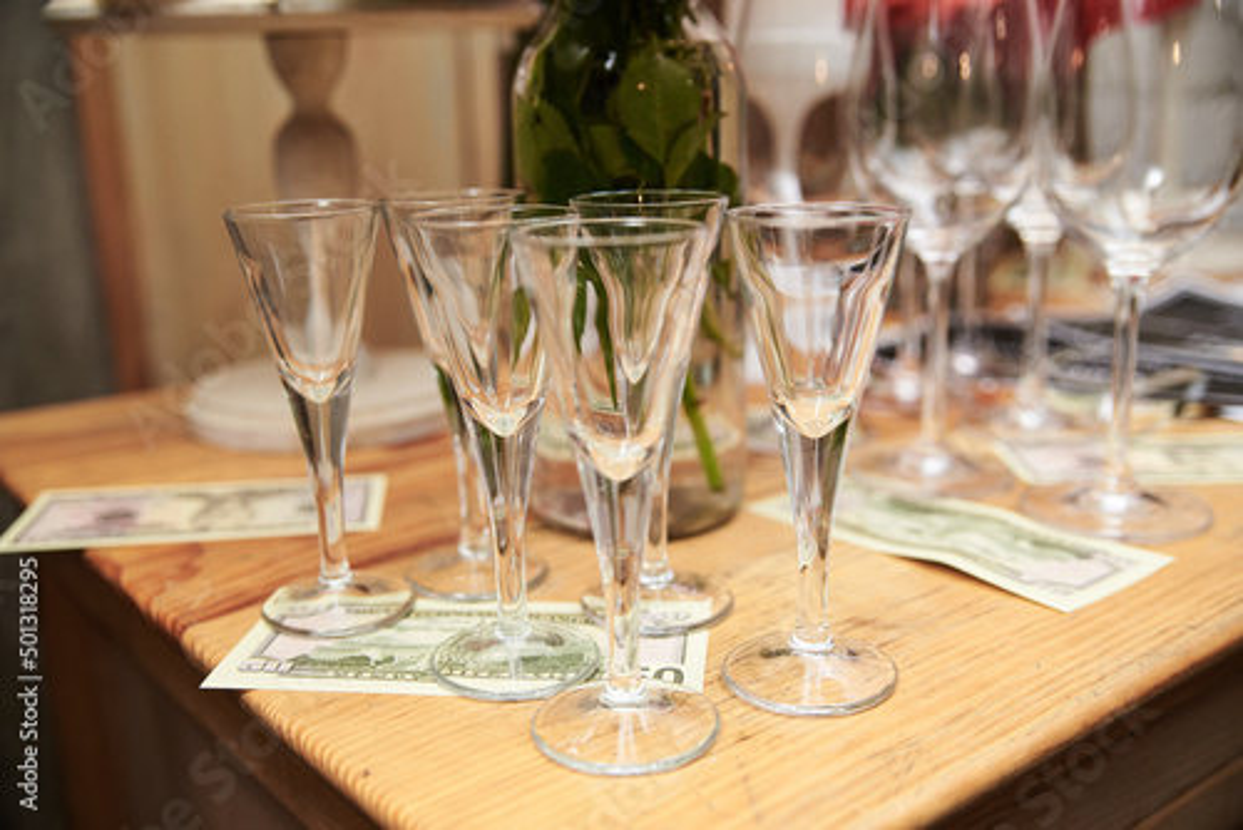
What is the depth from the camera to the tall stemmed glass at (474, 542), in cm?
71.6
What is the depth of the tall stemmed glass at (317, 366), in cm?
64.1
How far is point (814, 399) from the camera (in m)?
0.54
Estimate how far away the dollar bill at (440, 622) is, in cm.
60.3
